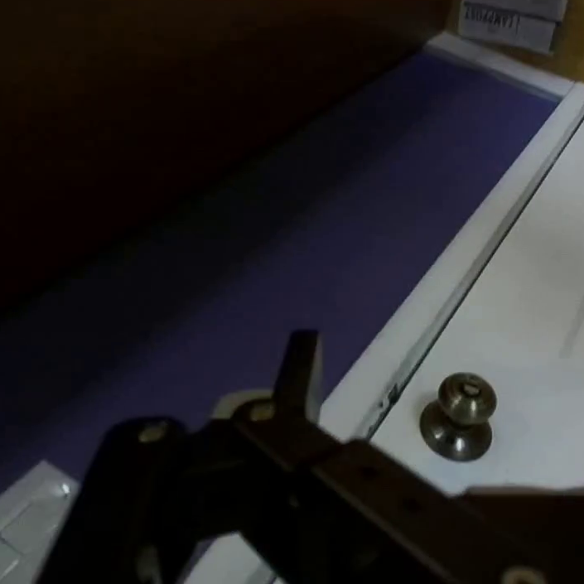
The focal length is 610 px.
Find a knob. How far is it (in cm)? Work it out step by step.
Pixel: (452, 423)
Endpoints: (452, 459), (462, 373)
Size in pixels = √((462 − 452)² + (459 − 373)²) = 87 px
True size ≈ 8.1 cm
Depth = focal length × true size / size in pixels = 610 × 8.1 / 87 = 56.8 cm
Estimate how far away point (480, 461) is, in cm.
55.5
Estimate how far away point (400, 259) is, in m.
0.73
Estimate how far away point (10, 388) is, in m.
0.52
